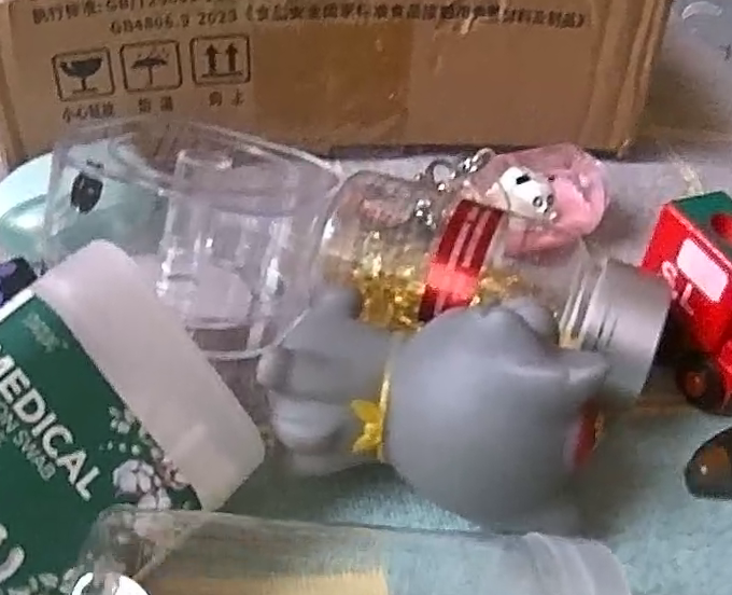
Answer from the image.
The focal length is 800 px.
Would you say the spot at (661, 105) is behind the spot at (40, 65), depth-wise, from the camera's view? Write 1 for yes and 0 for no. 1
What's the 3D distance the cardboard box seen at (309, 22) to the spot at (368, 146) in cm? Round it. Number only. 6
Looking at this photo, what's the depth of the spot at (107, 426) in cm? Round it. Number only. 15
Guess how far the cardboard box seen at (309, 22) is from the lens. Measure in cm. Round it. Number only. 27
Camera-to-spot at (569, 160) range in cm? Round it. Number only. 27
Depth of the spot at (611, 91) from the viewer in cm? Round it. Number only. 30
Which object, the spot at (425, 365) or the spot at (368, 146), has more distance to the camera? spot at (368, 146)
